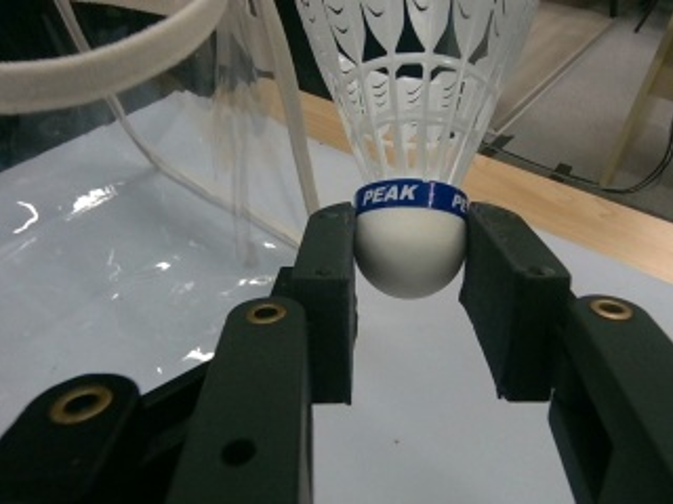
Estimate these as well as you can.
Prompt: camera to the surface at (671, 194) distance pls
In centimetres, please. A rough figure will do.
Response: about 144cm

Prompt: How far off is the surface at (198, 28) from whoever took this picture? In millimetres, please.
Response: about 131mm

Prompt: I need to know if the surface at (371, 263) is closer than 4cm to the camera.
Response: no

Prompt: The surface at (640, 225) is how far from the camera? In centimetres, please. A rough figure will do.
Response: about 37cm

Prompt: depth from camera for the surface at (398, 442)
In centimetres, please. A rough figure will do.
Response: about 24cm

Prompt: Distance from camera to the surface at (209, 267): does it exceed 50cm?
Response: no

